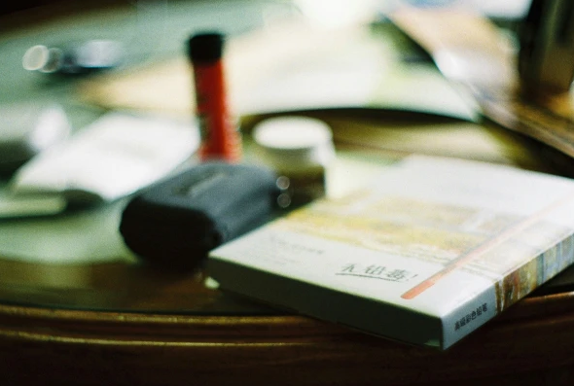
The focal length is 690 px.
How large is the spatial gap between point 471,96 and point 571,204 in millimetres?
380

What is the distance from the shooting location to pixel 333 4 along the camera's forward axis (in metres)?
1.63

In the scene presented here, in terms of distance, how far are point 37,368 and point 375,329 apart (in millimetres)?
258

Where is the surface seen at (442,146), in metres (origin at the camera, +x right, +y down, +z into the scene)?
(0.19, -0.06, 0.85)

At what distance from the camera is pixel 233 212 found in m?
0.61

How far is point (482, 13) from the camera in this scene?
1.34 m

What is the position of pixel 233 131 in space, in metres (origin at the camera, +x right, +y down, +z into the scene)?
(-0.06, -0.07, 0.82)

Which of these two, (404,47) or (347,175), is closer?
(347,175)

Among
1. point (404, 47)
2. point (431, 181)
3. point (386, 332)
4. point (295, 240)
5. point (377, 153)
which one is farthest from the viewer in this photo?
point (404, 47)

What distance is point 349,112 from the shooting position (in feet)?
3.14

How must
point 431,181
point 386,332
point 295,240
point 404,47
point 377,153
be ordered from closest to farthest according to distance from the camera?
point 386,332 < point 295,240 < point 431,181 < point 377,153 < point 404,47

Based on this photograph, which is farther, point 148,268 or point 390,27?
point 390,27

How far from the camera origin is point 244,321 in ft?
1.63

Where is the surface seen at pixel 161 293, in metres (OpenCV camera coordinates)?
(-0.10, 0.08, 0.55)

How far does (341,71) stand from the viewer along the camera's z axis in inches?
45.0

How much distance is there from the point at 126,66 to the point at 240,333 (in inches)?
33.6

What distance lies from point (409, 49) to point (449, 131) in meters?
0.41

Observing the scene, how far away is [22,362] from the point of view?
0.52 m

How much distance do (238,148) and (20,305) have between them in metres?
0.39

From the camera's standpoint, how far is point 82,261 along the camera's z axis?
24.1 inches

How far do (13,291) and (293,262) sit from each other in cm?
23

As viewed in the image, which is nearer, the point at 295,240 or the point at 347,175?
the point at 295,240

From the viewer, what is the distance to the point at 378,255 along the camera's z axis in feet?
1.70
